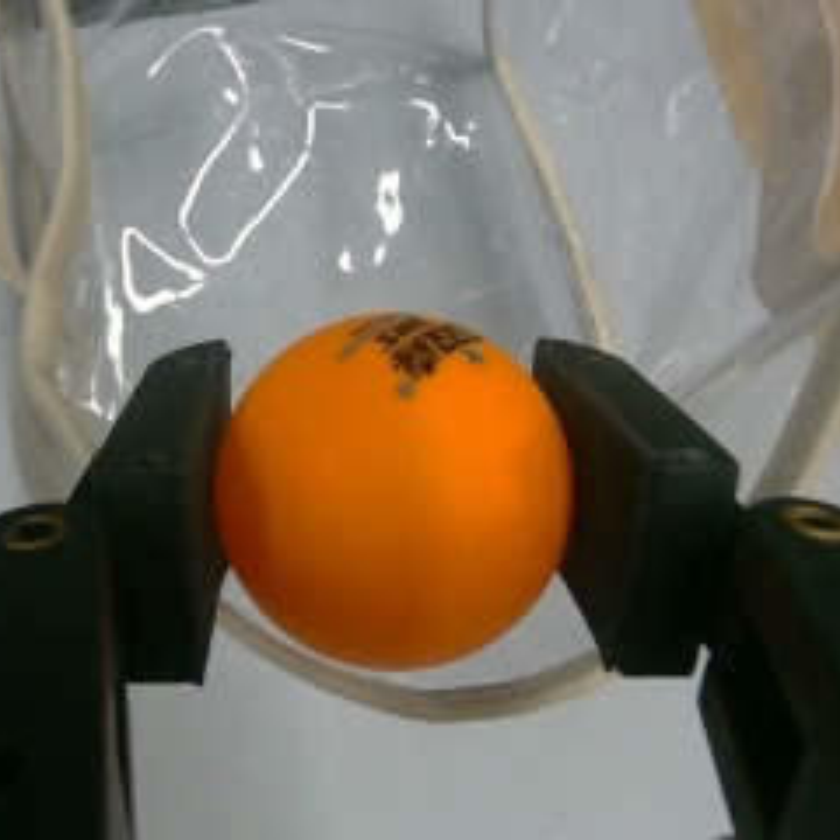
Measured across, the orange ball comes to 4.2 centimetres.
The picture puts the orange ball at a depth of 8.1 centimetres.
